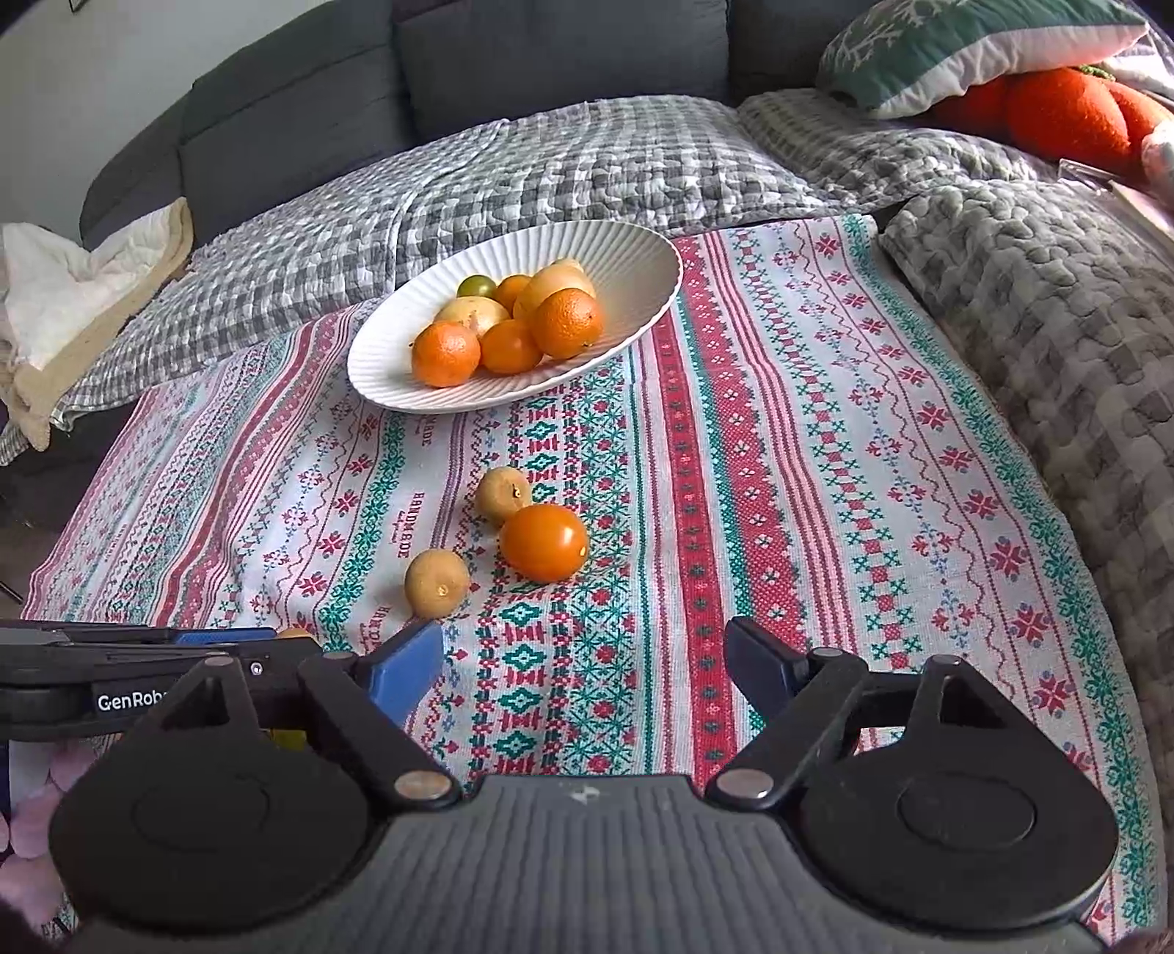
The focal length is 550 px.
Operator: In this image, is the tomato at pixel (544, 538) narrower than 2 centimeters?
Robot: no
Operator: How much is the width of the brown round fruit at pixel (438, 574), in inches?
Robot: 1.1 inches
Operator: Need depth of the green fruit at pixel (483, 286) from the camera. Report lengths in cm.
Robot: 33.6 centimeters
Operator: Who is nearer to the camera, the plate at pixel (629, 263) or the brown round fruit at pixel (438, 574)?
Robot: the brown round fruit
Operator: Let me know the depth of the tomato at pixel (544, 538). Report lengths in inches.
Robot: 8.2 inches
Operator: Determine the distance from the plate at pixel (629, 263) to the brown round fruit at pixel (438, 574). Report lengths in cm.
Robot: 23.0 centimeters
